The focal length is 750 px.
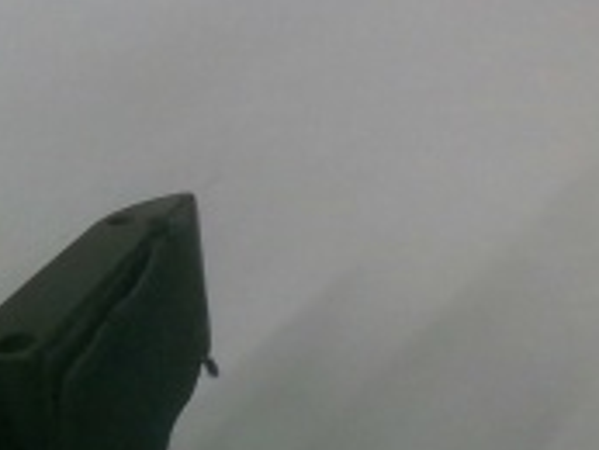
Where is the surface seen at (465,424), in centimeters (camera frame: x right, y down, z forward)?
(2.7, 3.2, 12.1)

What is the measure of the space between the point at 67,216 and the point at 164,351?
61 mm

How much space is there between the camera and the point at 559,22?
6.35 inches

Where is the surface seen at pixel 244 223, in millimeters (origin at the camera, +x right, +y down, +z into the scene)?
(-9, 0, 139)

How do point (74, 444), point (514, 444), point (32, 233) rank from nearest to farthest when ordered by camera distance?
1. point (74, 444)
2. point (514, 444)
3. point (32, 233)

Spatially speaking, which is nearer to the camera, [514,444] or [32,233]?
[514,444]

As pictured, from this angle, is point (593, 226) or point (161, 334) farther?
point (593, 226)

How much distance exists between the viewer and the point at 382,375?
125 mm

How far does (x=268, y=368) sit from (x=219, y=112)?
0.05 m

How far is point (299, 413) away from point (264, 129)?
0.06 m

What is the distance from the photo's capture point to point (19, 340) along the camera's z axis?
7.0 centimetres

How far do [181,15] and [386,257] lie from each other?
7.0cm

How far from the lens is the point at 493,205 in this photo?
14.0 cm

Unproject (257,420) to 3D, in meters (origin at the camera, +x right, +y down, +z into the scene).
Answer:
(-0.006, 0.031, 0.122)

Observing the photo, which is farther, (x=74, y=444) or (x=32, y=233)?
(x=32, y=233)

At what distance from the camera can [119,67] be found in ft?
0.51

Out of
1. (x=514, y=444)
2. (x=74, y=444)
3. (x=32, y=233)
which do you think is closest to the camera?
(x=74, y=444)

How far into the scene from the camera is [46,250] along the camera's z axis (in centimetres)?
13.8

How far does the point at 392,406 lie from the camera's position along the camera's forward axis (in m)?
0.12

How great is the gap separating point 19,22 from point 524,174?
0.11 meters

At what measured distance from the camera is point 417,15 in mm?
163

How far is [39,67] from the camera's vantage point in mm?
157

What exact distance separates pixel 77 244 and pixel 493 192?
82mm
